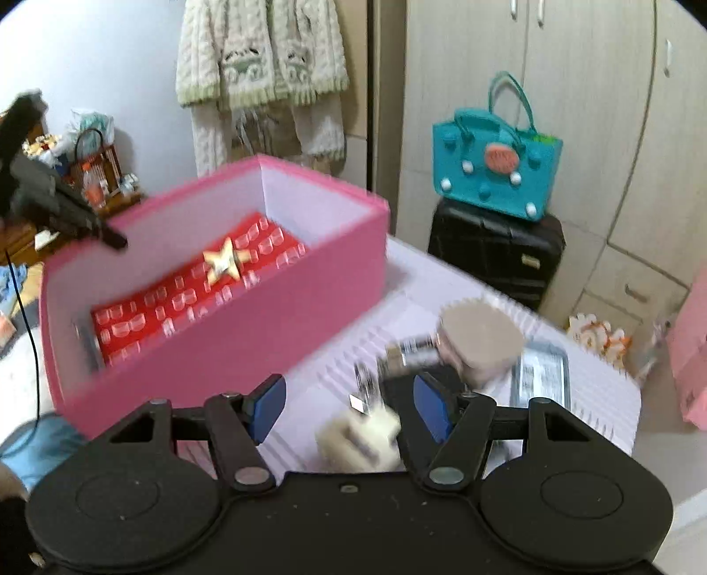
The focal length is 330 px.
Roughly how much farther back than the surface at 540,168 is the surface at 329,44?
0.215 meters
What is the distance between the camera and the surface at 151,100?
1.063 meters
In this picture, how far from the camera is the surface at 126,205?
0.954 meters
